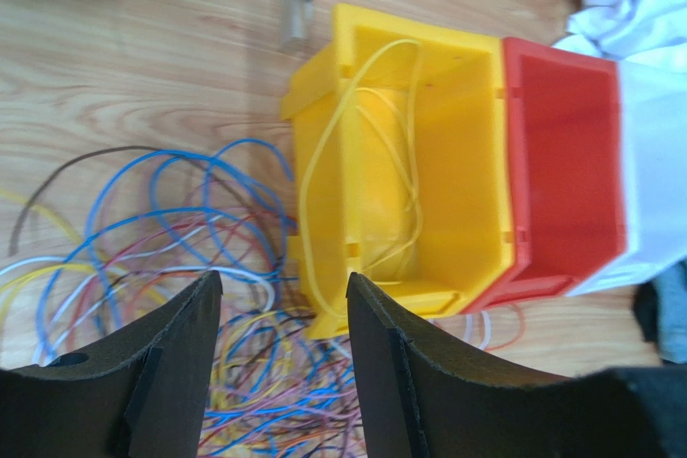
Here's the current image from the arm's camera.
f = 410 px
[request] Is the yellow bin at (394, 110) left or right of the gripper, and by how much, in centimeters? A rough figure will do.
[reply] right 8
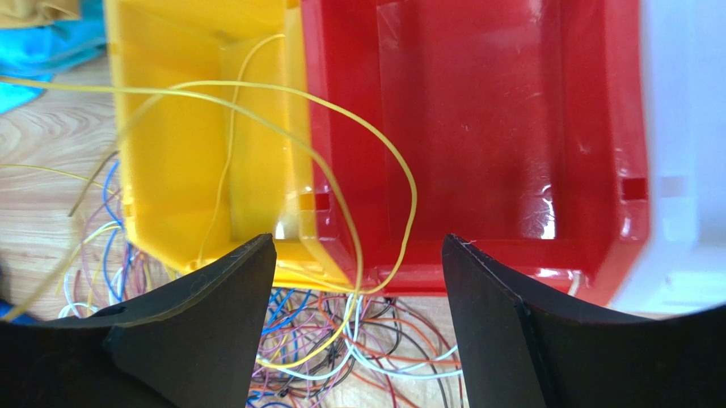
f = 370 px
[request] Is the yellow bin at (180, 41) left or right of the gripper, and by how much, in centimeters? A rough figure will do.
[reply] left 11
